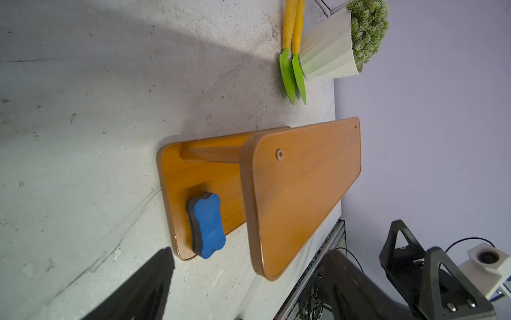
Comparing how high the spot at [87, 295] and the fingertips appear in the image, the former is lower.
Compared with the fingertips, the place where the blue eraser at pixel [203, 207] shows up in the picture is higher.
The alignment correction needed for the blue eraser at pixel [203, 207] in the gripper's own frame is 0.057 m left and 0.058 m down.
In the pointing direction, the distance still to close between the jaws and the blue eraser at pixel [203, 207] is 0.105 m.
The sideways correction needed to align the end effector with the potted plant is 0.188 m right.
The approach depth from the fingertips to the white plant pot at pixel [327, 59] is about 0.393 m.
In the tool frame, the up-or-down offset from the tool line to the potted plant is 0.117 m up.
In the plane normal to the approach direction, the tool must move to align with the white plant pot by 0.173 m right and 0.091 m up.
